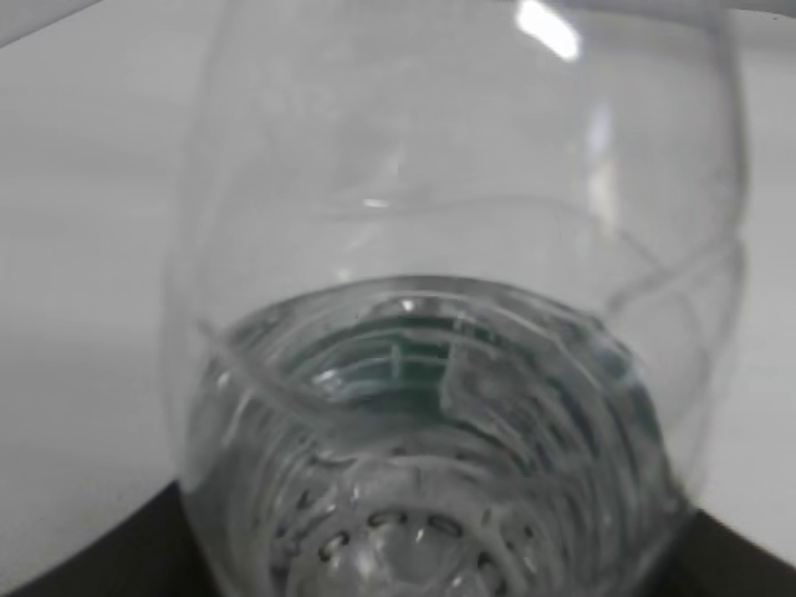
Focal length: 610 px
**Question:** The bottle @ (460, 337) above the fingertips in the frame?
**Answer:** Yes.

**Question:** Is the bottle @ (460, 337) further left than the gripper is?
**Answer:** No.

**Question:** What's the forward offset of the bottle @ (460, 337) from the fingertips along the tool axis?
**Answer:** 7.2 cm.

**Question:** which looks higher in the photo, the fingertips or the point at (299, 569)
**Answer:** The fingertips.

